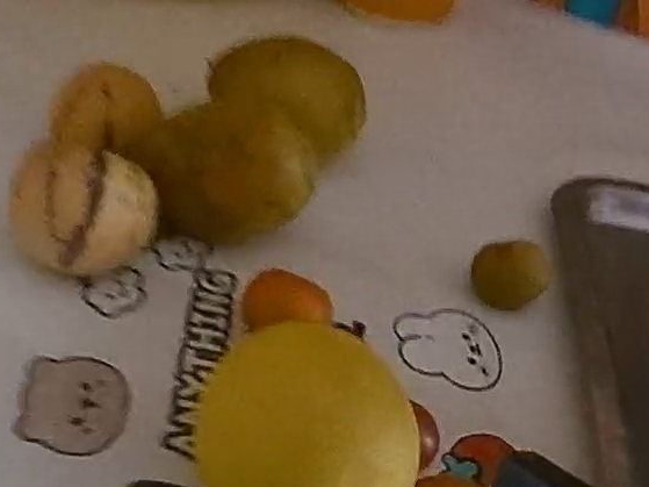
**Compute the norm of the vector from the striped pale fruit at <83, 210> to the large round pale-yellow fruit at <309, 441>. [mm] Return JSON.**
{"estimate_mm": 110}

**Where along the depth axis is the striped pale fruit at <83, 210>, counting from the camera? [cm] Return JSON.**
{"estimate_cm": 26.5}

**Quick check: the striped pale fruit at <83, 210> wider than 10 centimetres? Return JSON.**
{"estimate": false}

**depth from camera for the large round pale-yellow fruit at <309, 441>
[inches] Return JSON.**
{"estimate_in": 7.6}

